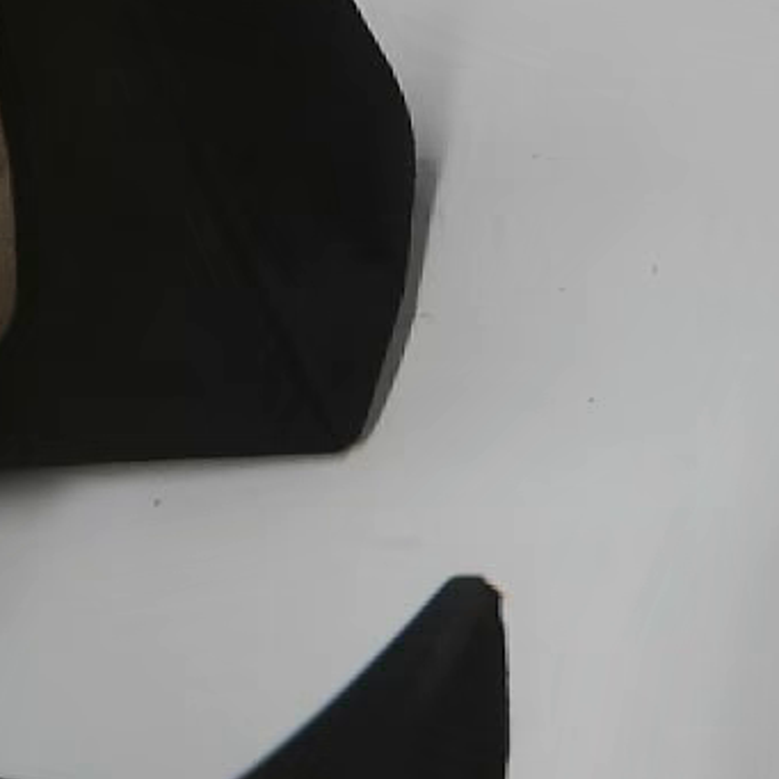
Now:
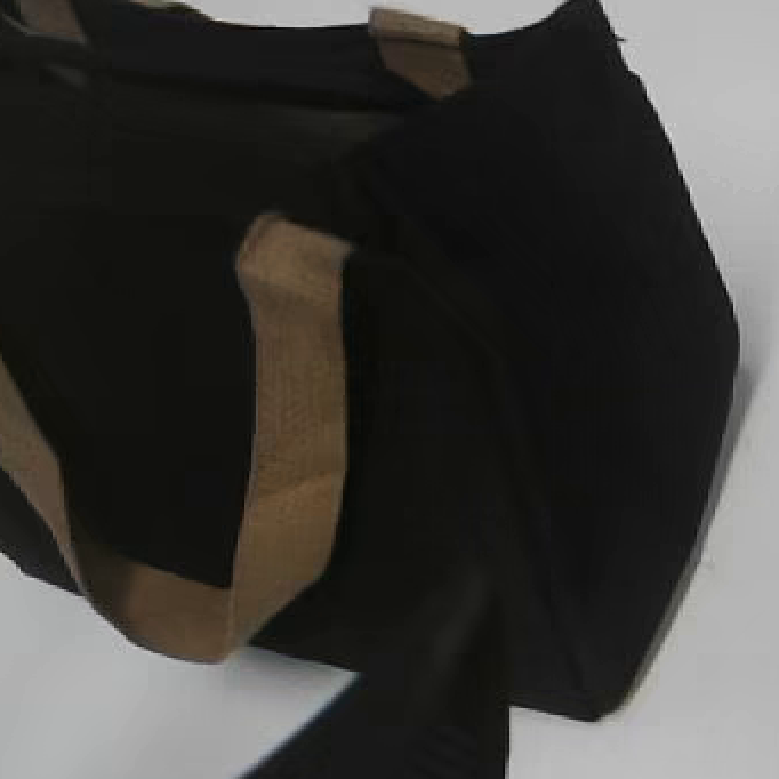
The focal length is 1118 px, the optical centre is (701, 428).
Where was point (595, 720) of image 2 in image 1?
[338, 451]
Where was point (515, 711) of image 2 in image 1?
[257, 472]
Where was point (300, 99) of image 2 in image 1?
out of view
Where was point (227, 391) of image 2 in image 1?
out of view
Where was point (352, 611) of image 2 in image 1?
[57, 368]
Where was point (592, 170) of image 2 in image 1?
out of view
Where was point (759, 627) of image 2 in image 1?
[481, 351]
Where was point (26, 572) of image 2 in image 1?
out of view
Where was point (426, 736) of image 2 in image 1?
on the gripper
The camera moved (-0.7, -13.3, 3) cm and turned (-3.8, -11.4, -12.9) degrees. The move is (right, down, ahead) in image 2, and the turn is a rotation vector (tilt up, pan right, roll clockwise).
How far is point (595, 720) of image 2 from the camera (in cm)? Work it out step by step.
In image 1: (338, 451)
Lens distortion: small
With the camera's turn undone = (338, 451) rotated by (3.8, 11.4, 12.9) degrees = (581, 324)
Parallax in y = 324 - 720 = -396 px
Pixels from centre = 324 - 428 = -104 px
Depth = (focal length * move down - pixels from centre * move ahead) / parallax = (1118 * (-13.3) - (-104) * 3) / (-396) = (-14869.4 - (-312)) / (-396) = -14557.4 / (-396) = 36.8 cm
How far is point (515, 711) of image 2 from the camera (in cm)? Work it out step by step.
In image 1: (257, 472)
Lens distortion: small
With the camera's turn undone = (257, 472) rotated by (3.8, 11.4, 12.9) degrees = (506, 327)
Parallax in y = 327 - 711 = -384 px
Pixels from centre = 327 - 428 = -101 px
Depth = (focal length * move down - pixels from centre * move ahead) / parallax = (1118 * (-13.3) - (-101) * 3) / (-384) = (-14869.4 - (-303)) / (-384) = -14566.4 / (-384) = 37.9 cm
